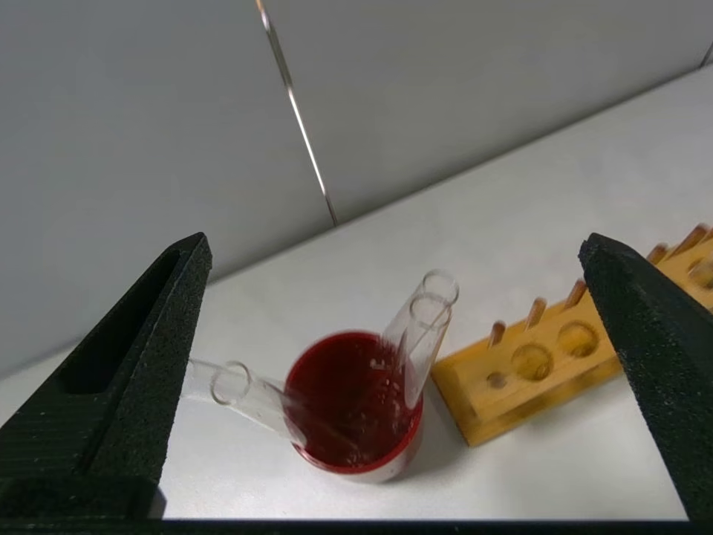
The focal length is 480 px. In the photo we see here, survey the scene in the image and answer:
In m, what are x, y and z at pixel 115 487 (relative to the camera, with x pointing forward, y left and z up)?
(0.062, 0.031, -0.028)

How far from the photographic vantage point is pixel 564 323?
27.8cm

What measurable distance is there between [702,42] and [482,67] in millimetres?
251

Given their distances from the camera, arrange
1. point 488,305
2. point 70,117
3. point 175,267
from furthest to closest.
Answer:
point 488,305, point 70,117, point 175,267

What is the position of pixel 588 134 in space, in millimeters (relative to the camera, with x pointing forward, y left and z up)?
(455, -222, 127)

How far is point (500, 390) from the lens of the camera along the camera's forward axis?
0.267m

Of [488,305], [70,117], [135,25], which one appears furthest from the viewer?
[488,305]

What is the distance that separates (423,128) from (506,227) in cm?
11.2

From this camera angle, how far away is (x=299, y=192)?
404mm

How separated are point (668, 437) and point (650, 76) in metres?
0.491

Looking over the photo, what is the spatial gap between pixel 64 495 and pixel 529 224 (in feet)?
1.341

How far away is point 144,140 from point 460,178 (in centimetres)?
27.7

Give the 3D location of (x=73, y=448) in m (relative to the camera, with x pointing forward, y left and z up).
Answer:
(0.067, 0.039, -0.025)

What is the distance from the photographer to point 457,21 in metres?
0.332

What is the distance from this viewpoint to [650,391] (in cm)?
9.3

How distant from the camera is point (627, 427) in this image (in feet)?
1.070

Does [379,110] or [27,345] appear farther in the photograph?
[27,345]

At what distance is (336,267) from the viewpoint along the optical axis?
0.428m

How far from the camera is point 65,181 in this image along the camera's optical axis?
31.0 centimetres

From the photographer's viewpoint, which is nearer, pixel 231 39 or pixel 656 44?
pixel 231 39

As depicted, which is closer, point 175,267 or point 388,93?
point 175,267

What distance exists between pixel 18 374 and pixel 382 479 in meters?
0.344

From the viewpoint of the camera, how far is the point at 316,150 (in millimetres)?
376
